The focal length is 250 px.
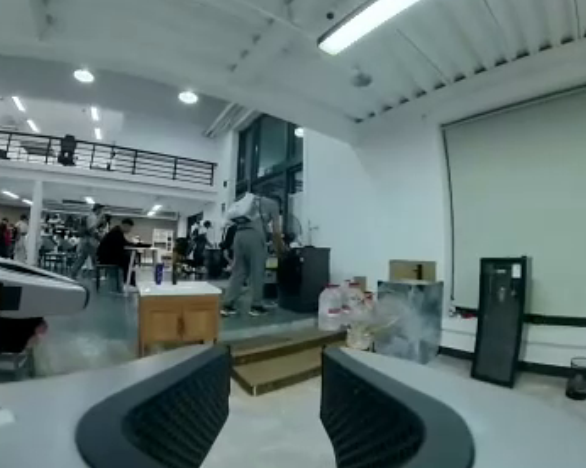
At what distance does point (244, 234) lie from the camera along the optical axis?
2688 millimetres

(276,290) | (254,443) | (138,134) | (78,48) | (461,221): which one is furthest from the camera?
(138,134)

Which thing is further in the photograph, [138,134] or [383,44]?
[138,134]

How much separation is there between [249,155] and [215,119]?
171.7cm

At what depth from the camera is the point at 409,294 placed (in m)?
2.23

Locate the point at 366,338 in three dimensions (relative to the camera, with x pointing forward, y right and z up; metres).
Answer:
(2.463, 0.748, -1.049)

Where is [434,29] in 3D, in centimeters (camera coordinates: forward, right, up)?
(160.9, 118.7, 163.9)

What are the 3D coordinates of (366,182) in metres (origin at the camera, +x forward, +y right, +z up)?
(3.315, 0.984, 0.681)

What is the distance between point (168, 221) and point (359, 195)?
6.64 metres

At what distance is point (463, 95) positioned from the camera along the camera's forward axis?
226.9cm

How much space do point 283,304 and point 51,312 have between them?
10.950 ft

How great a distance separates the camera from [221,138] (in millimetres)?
7562

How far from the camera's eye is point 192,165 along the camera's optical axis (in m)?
7.24

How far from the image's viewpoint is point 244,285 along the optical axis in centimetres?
284.8

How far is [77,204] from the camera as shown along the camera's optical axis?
20.984 feet

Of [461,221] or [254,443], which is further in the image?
[461,221]

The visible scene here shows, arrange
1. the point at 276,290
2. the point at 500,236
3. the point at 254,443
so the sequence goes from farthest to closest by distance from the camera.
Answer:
the point at 276,290, the point at 500,236, the point at 254,443

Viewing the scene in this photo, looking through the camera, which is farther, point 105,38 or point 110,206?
point 110,206

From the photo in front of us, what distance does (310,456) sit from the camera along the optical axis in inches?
40.49

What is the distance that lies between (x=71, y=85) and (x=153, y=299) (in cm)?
656.1

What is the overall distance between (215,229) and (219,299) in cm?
567.3

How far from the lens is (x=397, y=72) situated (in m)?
2.23

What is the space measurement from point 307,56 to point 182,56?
1171 mm
